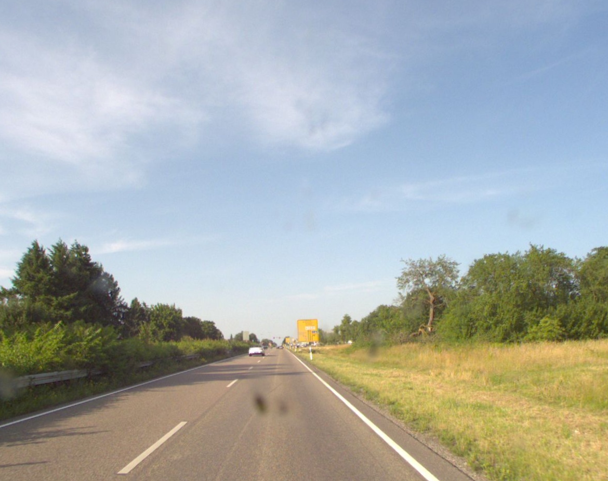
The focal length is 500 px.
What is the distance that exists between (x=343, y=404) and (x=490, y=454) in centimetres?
584

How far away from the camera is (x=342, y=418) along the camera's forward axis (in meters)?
9.57

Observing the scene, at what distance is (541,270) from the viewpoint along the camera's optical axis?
1636 inches

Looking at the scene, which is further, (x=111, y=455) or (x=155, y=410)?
(x=155, y=410)

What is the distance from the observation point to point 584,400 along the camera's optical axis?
11.3 m

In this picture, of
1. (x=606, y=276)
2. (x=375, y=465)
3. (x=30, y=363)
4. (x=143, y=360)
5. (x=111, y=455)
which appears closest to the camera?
(x=375, y=465)

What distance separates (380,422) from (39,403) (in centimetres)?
856

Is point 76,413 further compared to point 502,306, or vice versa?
point 502,306

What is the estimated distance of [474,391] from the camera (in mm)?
14757

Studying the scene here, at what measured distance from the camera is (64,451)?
22.0 ft

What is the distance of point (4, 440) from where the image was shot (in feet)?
25.1

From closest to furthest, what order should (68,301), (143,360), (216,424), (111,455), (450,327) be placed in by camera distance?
1. (111,455)
2. (216,424)
3. (143,360)
4. (450,327)
5. (68,301)

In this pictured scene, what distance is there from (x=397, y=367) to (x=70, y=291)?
5212 centimetres

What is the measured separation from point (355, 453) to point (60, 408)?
28.4 feet

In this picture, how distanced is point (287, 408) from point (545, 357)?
17.1 meters

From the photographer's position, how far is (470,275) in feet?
158

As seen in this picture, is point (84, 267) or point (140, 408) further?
point (84, 267)

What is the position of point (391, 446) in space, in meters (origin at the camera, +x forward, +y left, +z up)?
(6.93, -1.26, -2.92)

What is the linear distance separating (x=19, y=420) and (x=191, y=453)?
18.4 feet

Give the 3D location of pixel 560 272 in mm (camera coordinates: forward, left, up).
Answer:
(45248, -21978, -2964)

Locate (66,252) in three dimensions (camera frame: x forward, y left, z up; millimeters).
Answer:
(71604, 34339, -1742)

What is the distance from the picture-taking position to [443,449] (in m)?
7.01

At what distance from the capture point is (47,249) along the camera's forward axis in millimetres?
65339
